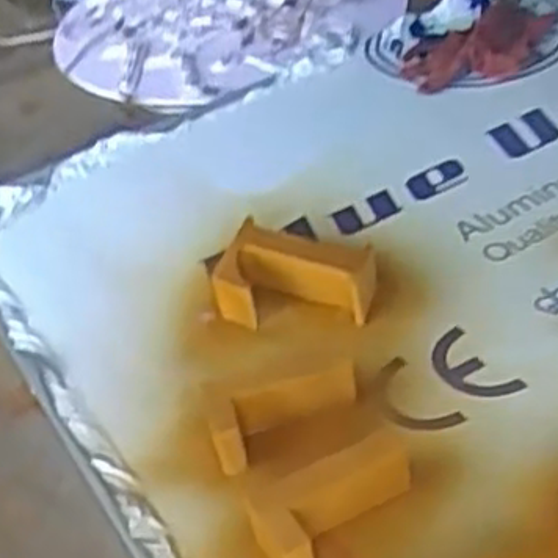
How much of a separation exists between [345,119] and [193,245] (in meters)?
0.266

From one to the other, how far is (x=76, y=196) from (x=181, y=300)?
0.684 ft

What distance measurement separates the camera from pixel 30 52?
1.392 m

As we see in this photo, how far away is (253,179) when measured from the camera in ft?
3.695

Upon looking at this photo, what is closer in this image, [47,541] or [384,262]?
[47,541]

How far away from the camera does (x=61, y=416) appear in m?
0.763

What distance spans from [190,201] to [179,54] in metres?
0.323

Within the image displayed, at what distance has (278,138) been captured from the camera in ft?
3.681

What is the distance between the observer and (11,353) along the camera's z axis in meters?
0.844

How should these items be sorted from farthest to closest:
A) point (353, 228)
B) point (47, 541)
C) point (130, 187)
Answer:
point (130, 187) → point (353, 228) → point (47, 541)

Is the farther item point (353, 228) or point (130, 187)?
point (130, 187)

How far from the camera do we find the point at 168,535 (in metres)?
0.662

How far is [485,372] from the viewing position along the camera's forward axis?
2.419 feet

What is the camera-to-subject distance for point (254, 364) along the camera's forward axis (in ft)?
2.480

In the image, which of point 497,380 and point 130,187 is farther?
point 130,187

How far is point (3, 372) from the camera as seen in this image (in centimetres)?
83.9

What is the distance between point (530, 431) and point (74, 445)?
13.06 inches

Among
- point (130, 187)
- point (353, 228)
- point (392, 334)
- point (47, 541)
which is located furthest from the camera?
point (130, 187)

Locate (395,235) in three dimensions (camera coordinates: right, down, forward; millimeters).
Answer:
(105, -38, 896)

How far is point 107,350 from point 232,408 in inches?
6.17

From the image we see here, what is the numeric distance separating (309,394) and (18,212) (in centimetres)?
43.2

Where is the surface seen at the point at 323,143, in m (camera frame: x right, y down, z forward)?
(0.050, -0.144, 1.104)

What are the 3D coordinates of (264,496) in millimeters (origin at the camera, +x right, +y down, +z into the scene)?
(-10, 143, 645)
